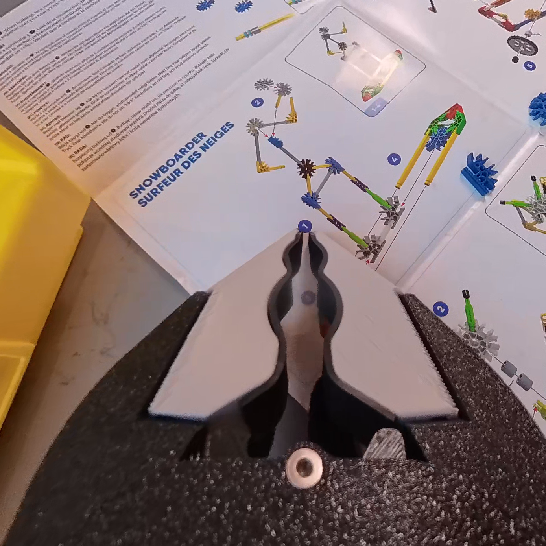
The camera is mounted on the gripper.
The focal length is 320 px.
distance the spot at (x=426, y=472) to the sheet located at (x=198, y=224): 0.139 metres
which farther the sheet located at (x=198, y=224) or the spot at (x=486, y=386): the sheet located at (x=198, y=224)
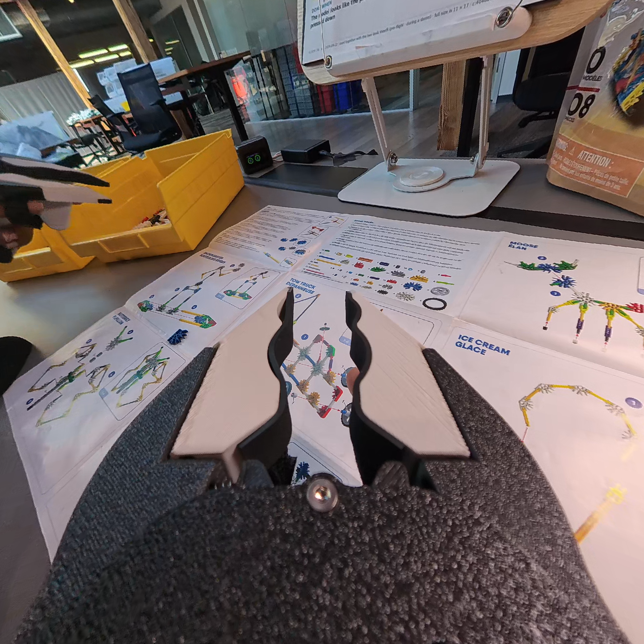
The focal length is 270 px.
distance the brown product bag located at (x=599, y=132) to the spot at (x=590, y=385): 0.276 metres
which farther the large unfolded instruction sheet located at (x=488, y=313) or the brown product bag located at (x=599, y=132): the brown product bag
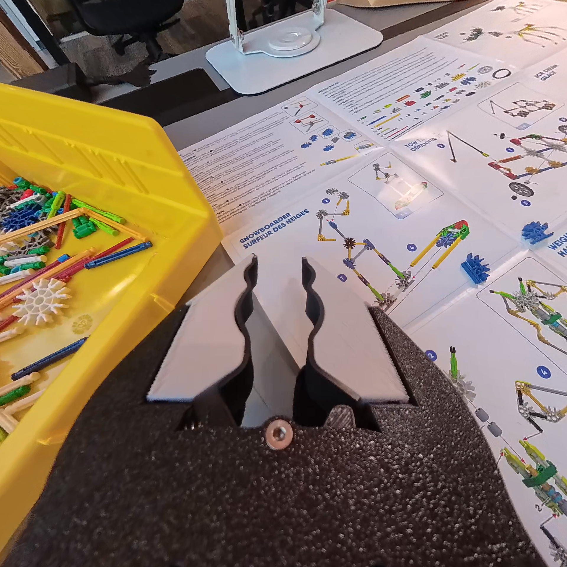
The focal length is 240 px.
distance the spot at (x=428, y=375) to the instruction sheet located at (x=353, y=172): 0.207 metres
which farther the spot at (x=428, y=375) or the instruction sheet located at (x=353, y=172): the instruction sheet located at (x=353, y=172)
